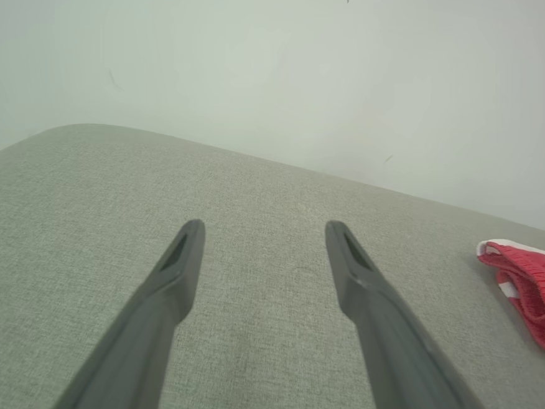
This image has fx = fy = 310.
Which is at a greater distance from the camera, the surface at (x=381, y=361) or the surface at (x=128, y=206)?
surface at (x=128, y=206)
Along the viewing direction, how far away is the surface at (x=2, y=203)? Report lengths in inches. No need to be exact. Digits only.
10
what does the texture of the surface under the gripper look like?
it has a fine, speckled texture, a bit like woven fabric.
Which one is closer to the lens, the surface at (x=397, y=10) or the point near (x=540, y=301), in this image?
point near (x=540, y=301)
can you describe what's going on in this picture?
two dark gripper fingers reach in from the bottom over a mostly empty grey-green surface. a crumpled piece of red and white fabric sits at the right edge, partly cut off. there's a plain pale wall in the background.
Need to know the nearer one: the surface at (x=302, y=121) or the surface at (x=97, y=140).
surface at (x=97, y=140)
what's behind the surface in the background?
there's a plain, pale wall behind it.
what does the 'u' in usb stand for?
universal
